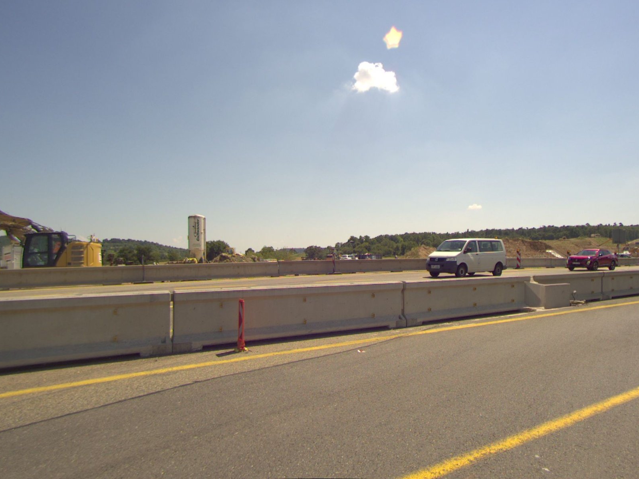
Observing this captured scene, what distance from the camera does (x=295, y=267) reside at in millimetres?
21898

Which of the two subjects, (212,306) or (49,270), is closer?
(212,306)

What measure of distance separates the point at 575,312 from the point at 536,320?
157 centimetres

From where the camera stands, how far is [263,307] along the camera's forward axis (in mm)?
5997

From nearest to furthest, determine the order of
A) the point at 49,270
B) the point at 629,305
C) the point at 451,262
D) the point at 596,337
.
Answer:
the point at 596,337, the point at 629,305, the point at 49,270, the point at 451,262

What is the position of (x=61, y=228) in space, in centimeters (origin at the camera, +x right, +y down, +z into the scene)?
(-1308, -52, 2015)

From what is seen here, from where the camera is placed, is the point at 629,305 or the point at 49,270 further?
the point at 49,270

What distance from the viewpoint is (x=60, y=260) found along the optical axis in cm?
1998

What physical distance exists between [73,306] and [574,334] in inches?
289

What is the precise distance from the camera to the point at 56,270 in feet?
54.5

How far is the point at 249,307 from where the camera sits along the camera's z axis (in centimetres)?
593

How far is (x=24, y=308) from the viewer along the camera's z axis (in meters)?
4.64

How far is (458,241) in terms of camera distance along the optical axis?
21486 mm

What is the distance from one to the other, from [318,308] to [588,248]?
99.3 feet

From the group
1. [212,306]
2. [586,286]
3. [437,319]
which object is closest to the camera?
[212,306]

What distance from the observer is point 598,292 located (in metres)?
11.5

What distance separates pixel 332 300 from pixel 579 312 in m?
5.64

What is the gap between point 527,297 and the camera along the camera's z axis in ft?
30.7

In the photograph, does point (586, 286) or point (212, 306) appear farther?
point (586, 286)

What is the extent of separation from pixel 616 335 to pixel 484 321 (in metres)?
1.98

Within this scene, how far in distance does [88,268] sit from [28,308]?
14.1 metres

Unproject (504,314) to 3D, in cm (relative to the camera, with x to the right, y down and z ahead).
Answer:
(380, 148, 800)

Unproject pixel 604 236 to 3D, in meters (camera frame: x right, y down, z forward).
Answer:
(32.66, -0.27, 44.55)
